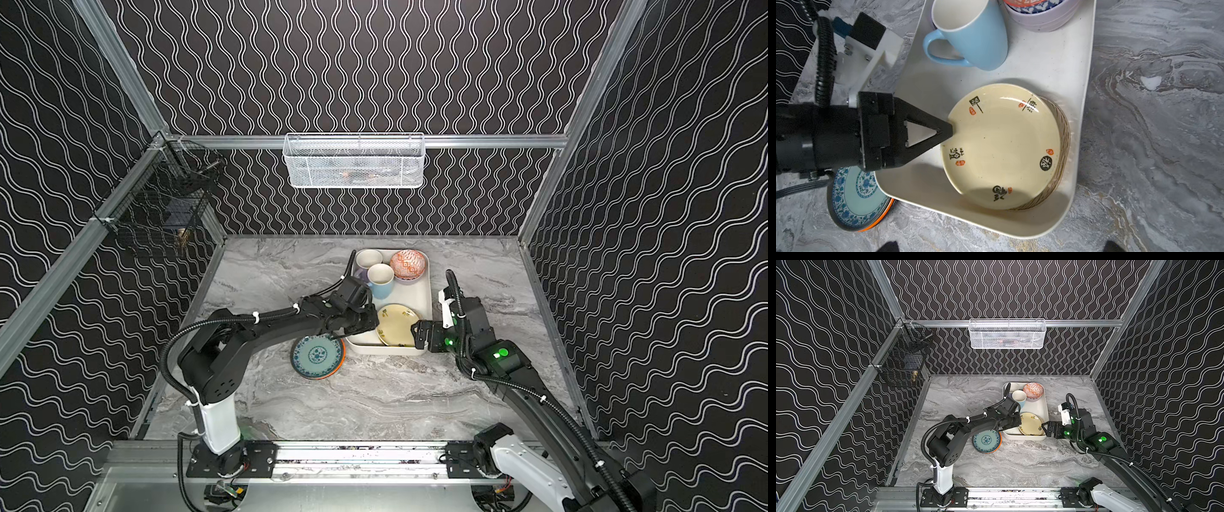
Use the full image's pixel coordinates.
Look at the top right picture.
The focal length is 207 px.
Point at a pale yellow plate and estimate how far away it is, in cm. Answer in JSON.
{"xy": [1002, 148], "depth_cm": 27.1}
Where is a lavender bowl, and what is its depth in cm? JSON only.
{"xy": [1046, 17], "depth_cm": 26.1}
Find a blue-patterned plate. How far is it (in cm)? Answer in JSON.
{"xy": [859, 192], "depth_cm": 35.4}
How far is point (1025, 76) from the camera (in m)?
0.312
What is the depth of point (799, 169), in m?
0.171
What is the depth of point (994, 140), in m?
0.275
